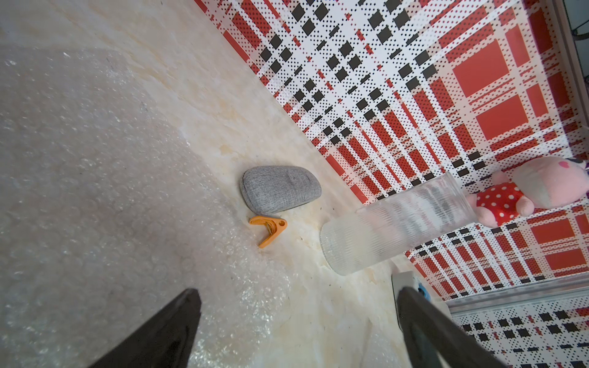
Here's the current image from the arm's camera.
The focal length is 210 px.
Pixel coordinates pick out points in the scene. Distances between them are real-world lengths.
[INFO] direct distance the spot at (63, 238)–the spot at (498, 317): 1033 mm
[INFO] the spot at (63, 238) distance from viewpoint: 130 mm
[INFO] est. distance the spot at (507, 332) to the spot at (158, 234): 970 mm
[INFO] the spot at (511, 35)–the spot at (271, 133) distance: 454 mm
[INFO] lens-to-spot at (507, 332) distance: 631 mm
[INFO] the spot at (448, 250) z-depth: 662 mm
